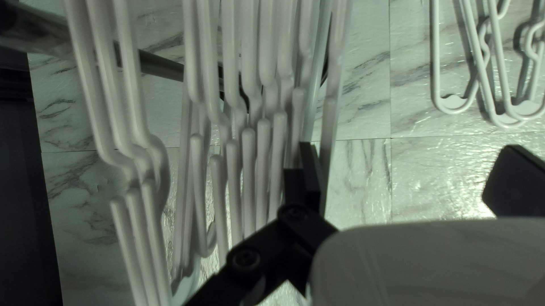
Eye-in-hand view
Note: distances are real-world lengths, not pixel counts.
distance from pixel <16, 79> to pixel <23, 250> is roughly 27.9 centimetres
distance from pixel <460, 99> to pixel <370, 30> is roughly 11.9 centimetres
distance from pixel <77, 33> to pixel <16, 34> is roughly 1.7 centimetres
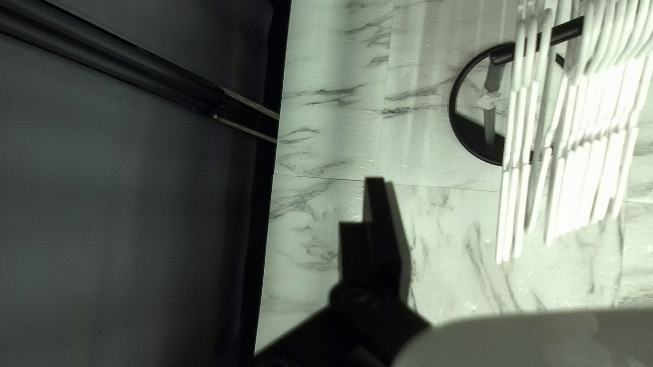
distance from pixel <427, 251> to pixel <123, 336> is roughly 40.2 centimetres
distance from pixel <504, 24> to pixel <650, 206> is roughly 28.8 centimetres
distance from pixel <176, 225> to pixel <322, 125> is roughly 25.4 centimetres
